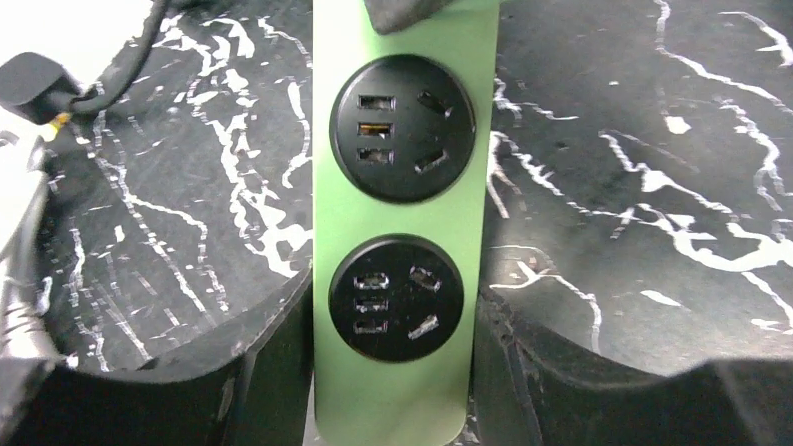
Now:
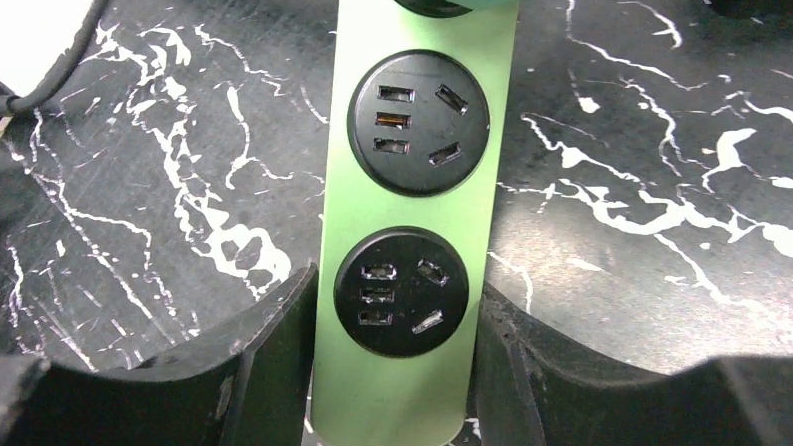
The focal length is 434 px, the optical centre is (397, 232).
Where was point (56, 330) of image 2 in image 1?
[112, 314]
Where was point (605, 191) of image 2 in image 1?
[690, 220]
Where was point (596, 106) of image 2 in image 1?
[686, 127]
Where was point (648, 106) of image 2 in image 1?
[747, 130]
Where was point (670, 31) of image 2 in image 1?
[779, 47]
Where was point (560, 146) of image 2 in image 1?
[642, 168]
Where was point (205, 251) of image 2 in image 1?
[259, 249]
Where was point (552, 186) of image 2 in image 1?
[630, 210]
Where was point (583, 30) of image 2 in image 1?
[676, 42]
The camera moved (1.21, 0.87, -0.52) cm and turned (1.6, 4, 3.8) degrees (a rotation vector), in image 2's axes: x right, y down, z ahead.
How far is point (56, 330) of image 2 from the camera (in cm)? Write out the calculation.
Same point in image 1: (112, 314)
Lens distortion: small
Corrected for the turn = (112, 314) rotated by (-1.6, -4, -3.8) degrees = (71, 352)
Disparity in y = 352 − 330 = 22 px
Pixels from centre = 352 − 232 = 120 px
Depth = (focal length × move down − pixels from centre × move ahead) ÷ disparity = (434 × 0.87 − 120 × (-0.52)) ÷ 22 = (377.58 − (-62.4)) ÷ 22 = 439.98 ÷ 22 = 20.0 cm
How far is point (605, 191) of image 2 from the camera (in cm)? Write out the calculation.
Same point in image 1: (690, 220)
Lens distortion: small
Corrected for the turn = (690, 220) rotated by (-1.6, -4, -3.8) degrees = (647, 215)
Disparity in x = 647 − 605 = 42 px
Pixels from centre = 647 − 397 = 250 px
Depth = (focal length × move right − pixels from centre × move ahead) ÷ disparity = (434 × 1.21 − 250 × (-0.52)) ÷ 42 = (525.14 − (-130)) ÷ 42 = 655.14 ÷ 42 = 15.6 cm
